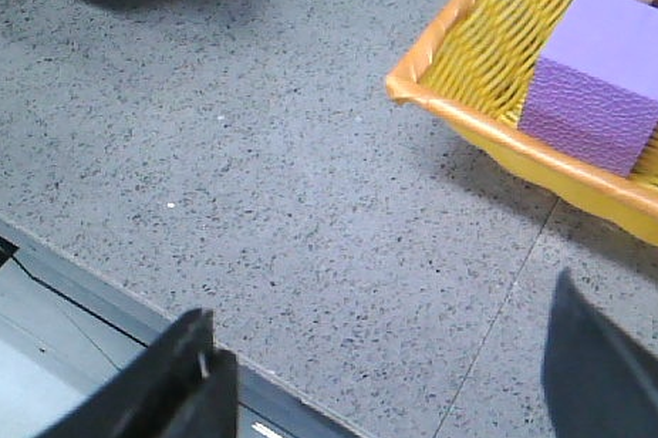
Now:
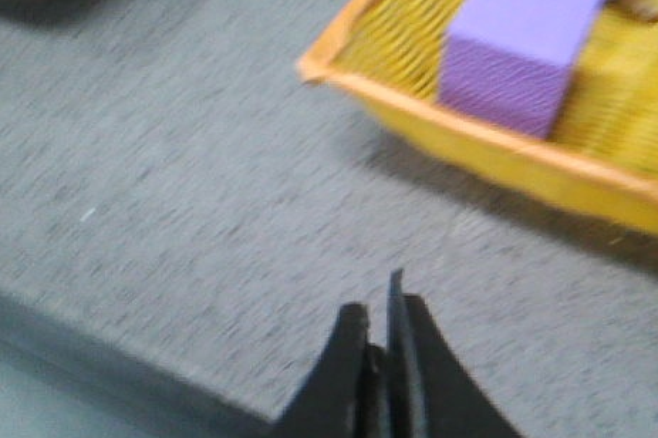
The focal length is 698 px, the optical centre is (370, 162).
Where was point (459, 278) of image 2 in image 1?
[537, 301]
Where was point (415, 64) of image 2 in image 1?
[500, 79]
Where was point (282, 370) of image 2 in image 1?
[358, 379]
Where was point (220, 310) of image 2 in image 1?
[298, 315]
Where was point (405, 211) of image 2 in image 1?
[483, 227]
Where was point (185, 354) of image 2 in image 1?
[263, 357]
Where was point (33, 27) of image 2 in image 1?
[117, 9]
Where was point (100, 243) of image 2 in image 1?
[181, 237]
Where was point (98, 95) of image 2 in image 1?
[181, 85]
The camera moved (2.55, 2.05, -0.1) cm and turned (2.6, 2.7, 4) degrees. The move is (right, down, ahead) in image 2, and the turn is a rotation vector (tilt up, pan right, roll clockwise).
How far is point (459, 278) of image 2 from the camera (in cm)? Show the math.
Same point in image 1: (537, 301)
Lens distortion: small
With the camera's turn undone = (537, 301) rotated by (-2.6, -2.7, -4) degrees = (514, 322)
Shift in x = 514 − 459 = 55 px
Pixels from centre = 514 − 370 = 144 px
Depth = (focal length × move right − pixels from centre × move ahead) ÷ shift = (698 × 2.55 − 144 × (-0.1)) ÷ 55 = (1779.9 − (-14.4)) ÷ 55 = 1794.3 ÷ 55 = 32.6 cm
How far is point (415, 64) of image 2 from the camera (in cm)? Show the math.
Same point in image 1: (500, 79)
Lens distortion: small
With the camera's turn undone = (500, 79) rotated by (-2.6, -2.7, -4) degrees = (461, 104)
Shift in x = 461 − 415 = 46 px
Pixels from centre = 461 − 370 = 91 px
Depth = (focal length × move right − pixels from centre × move ahead) ÷ shift = (698 × 2.55 − 91 × (-0.1)) ÷ 46 = (1779.9 − (-9.1)) ÷ 46 = 1789 ÷ 46 = 38.9 cm
